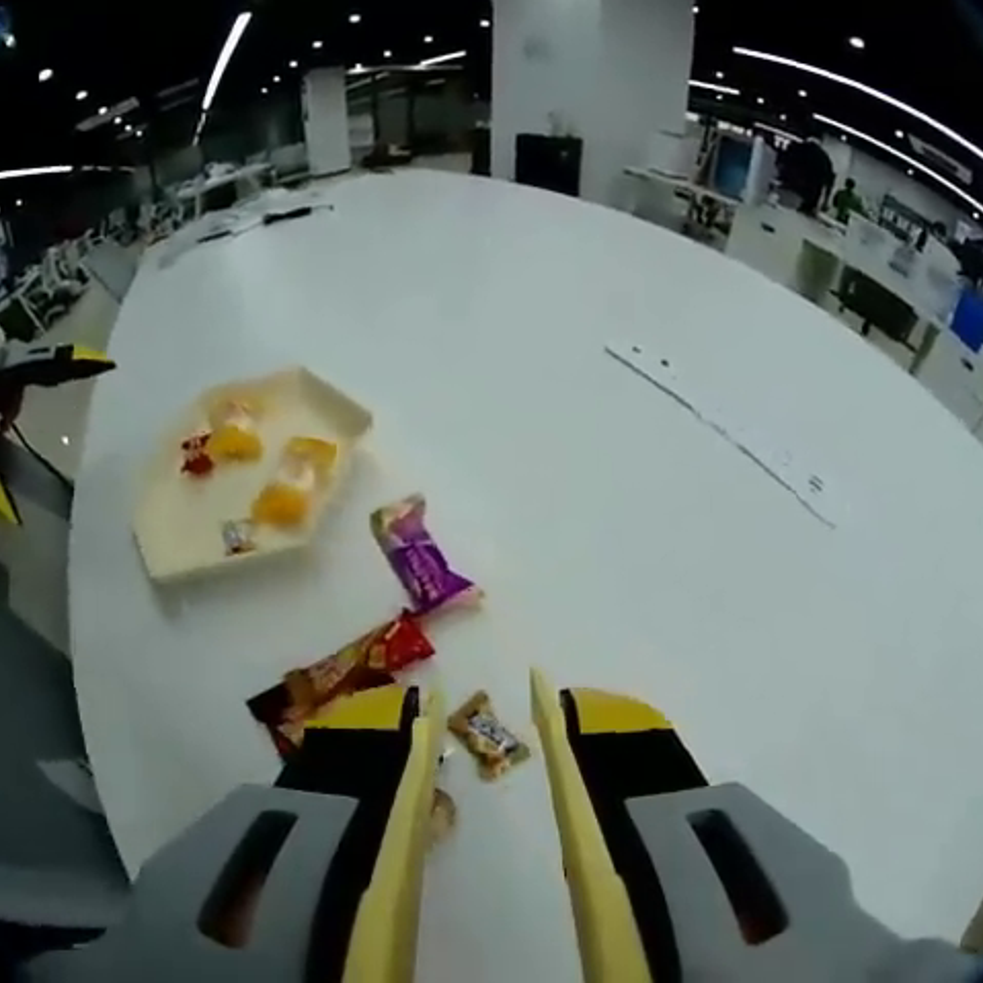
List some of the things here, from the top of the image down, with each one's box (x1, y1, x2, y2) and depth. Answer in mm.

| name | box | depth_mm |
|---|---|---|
| white cabinet | [724, 205, 804, 287] | 1546 |
| cream octagonal tray | [133, 367, 371, 583] | 276 |
| orange wrapped candy | [205, 400, 263, 462] | 306 |
| brown red snack packet | [181, 429, 215, 476] | 296 |
| orange wrapped candy | [252, 437, 339, 527] | 294 |
| purple candy wrapper | [369, 495, 478, 616] | 263 |
| brown red snack packet | [246, 612, 435, 759] | 210 |
| brown red snack packet | [447, 692, 529, 780] | 190 |

